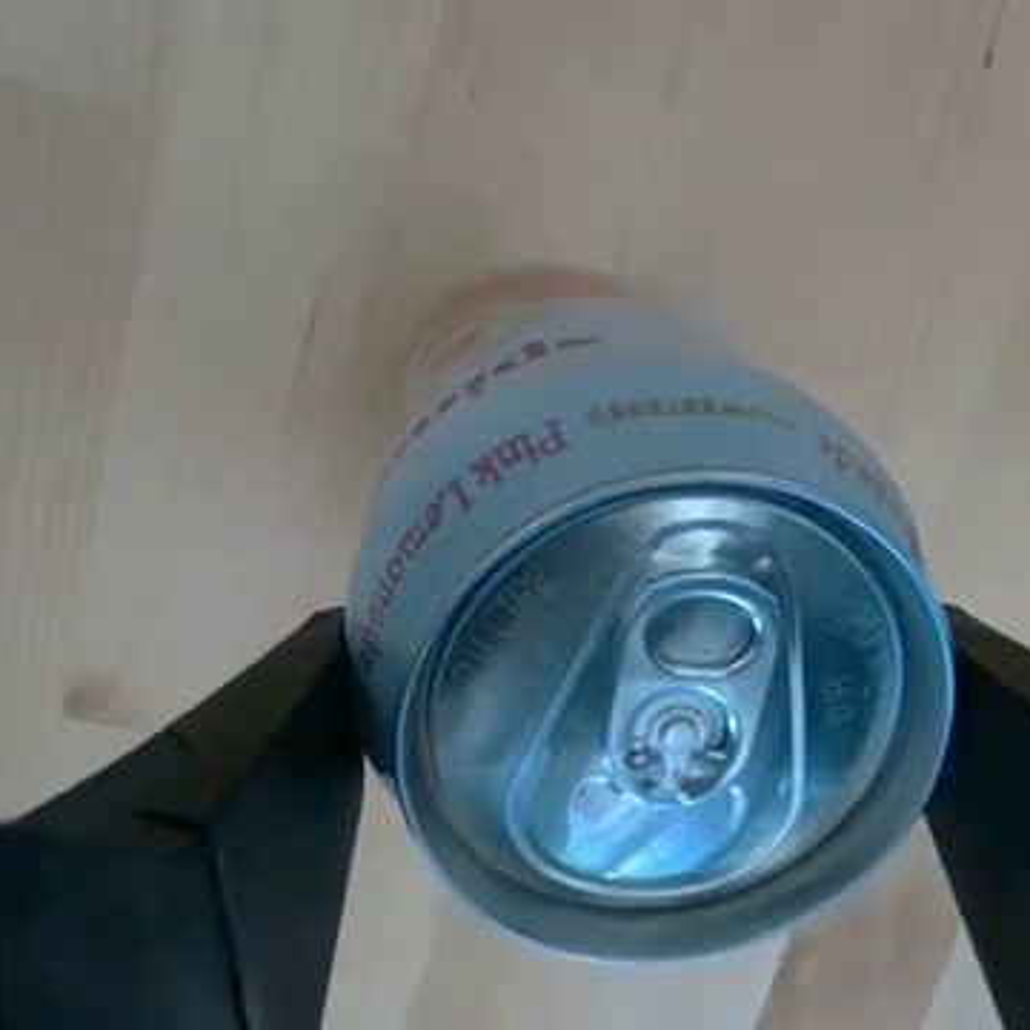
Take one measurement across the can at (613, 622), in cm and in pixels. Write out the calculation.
True span ≈ 6.0 cm
Opposite edges: (362, 552), (949, 717)
Span in the image = sqrt((949 - 362)^2 + (717 - 552)^2) = 610 px
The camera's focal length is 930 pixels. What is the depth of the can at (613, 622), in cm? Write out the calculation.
Depth = focal length * true span / span in the image = 930 * 6.0 / 610 = 9.1 cm
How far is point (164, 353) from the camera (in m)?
0.186
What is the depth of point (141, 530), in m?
0.195
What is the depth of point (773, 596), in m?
0.086
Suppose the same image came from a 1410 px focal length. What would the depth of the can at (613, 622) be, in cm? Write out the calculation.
Depth = focal length * true span / span in the image = 1410 * 6.0 / 610 = 13.9 cm
